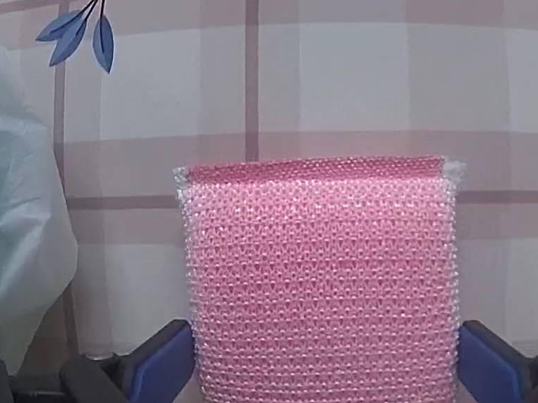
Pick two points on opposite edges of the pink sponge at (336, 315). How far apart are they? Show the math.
Physical size ≈ 7.2 cm
Edge pixels: (194, 316), (457, 315)
Apparent size = √((457 − 194)² + (316 − 315)²) = 263 px
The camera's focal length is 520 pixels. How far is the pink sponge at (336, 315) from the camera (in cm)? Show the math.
Depth = focal length × physical size ÷ apparent size = 520 × 7.2 ÷ 263 = 14.2 cm
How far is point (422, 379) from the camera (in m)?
0.135
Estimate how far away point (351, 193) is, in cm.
13.7
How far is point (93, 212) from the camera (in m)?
0.192
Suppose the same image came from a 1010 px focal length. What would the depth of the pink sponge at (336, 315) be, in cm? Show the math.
Depth = focal length × physical size ÷ apparent size = 1010 × 7.2 ÷ 263 = 27.7 cm
